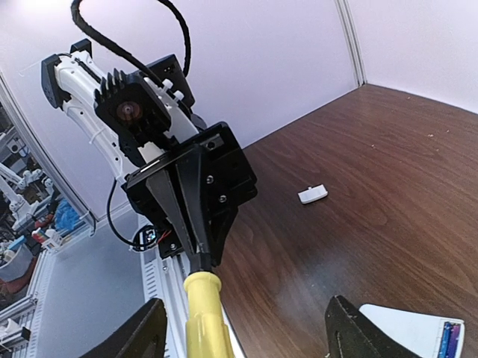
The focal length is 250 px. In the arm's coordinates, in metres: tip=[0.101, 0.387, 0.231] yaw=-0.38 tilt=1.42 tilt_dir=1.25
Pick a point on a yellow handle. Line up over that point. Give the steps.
Yellow handle: pixel (208, 337)
Where the gripper would land: below the image
Offset right in the image ~ -0.013 m
Offset up in the image ~ -0.012 m, ignoring height (the point only appears above the landing spot because of the viewpoint)
Image right, in the arm's axes = (cos(yaw), sin(yaw)) = (cos(-0.38), sin(-0.38)) = (0.929, -0.371)
Image up, in the arm's axes = (-sin(yaw), cos(yaw)) = (0.371, 0.929)
Move = offset right * image right + offset up * image up = -0.013 * (0.929, -0.371) + (-0.012) * (0.371, 0.929) = (-0.017, -0.006) m
Target = tip + move = (0.101, 0.387) + (-0.017, -0.006) = (0.084, 0.381) m
Length of the move = sqrt((-0.017)**2 + (-0.006)**2) = 0.018 m
Lined up to begin with (within 0.02 m)? 0.018 < 0.02, so yes
